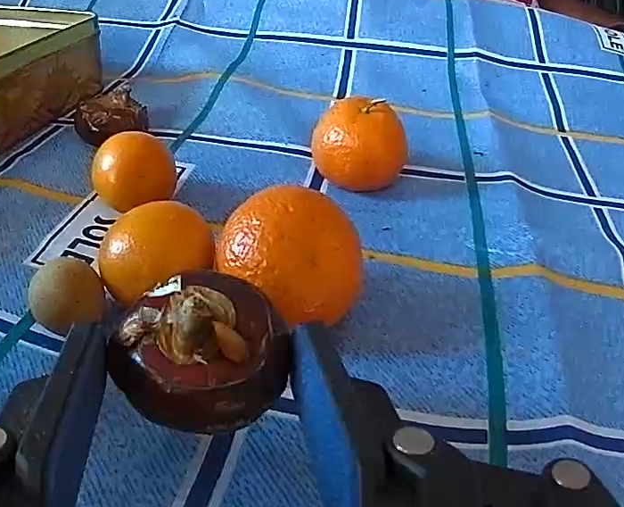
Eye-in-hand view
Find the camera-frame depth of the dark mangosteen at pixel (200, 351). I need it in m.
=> 0.109 meters.
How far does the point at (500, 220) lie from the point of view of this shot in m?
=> 0.245 meters.
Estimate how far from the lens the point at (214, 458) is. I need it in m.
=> 0.139 meters.
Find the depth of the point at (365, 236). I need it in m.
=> 0.230 meters.
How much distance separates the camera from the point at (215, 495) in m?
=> 0.129 meters.
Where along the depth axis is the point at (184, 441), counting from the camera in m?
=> 0.141 meters.
